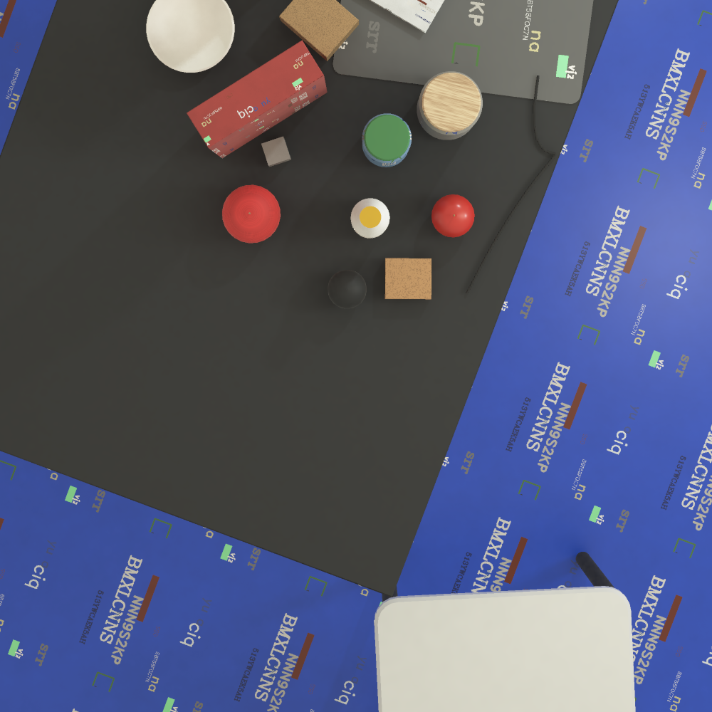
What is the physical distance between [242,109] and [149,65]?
313mm

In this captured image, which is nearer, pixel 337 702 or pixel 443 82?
pixel 443 82

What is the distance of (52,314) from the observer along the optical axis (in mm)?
2867

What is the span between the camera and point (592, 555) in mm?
3805

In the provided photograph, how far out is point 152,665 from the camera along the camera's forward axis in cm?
381.7

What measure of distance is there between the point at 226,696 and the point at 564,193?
3.859ft

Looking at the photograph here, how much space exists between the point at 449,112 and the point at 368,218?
0.611 feet

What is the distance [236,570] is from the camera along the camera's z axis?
380.8cm

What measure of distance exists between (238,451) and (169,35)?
61.3cm

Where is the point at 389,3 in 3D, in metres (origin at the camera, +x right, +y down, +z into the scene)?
(0.048, -0.509, 2.829)

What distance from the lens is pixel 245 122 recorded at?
2592 mm

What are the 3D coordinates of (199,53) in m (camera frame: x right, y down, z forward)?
(-0.227, -0.440, 2.843)

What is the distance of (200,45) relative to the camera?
284.3cm

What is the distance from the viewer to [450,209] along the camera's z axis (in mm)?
2802

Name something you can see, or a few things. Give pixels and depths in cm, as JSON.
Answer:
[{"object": "box", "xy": [259, 100], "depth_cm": 259.1}]

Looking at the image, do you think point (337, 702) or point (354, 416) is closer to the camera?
point (354, 416)

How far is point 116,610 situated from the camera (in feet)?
12.507
